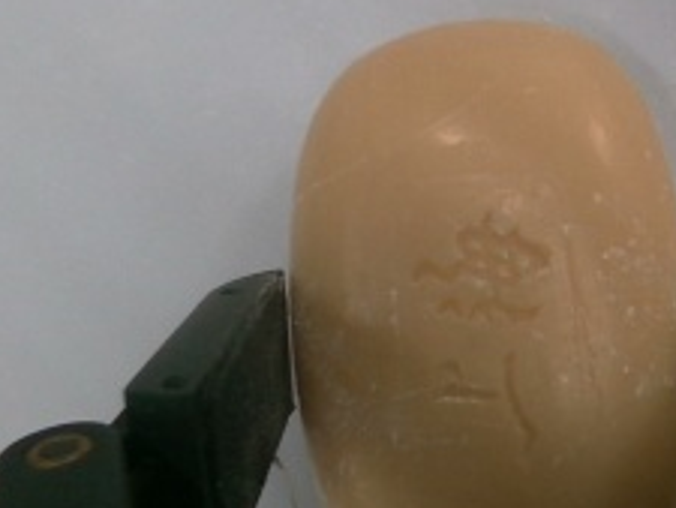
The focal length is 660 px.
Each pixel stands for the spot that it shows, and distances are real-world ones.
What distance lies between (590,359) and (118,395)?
86 mm

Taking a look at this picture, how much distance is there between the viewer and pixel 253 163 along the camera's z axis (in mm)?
119

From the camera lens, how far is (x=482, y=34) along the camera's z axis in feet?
0.274

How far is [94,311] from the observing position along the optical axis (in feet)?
0.414

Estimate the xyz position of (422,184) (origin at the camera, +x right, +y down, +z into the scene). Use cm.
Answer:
(1.0, -0.8, 7.7)

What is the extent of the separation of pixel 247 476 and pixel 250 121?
65mm

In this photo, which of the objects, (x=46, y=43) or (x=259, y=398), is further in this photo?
(x=46, y=43)

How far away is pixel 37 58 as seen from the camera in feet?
0.433

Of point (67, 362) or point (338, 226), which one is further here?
point (67, 362)

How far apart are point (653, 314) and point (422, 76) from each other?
0.134 ft

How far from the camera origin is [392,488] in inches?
3.12

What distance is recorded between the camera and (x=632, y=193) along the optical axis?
7.5cm

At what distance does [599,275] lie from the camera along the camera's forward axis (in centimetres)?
7.4

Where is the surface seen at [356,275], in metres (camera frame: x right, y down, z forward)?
(0.002, 0.003, 0.080)

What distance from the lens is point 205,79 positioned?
122 millimetres

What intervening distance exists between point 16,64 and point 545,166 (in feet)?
0.344

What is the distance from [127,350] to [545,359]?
0.080 meters

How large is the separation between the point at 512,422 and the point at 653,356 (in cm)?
1.9

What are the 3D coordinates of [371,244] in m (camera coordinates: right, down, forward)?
(0.004, -0.001, 0.079)

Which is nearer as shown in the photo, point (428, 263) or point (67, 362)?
point (428, 263)

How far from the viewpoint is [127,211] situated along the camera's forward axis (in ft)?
0.411
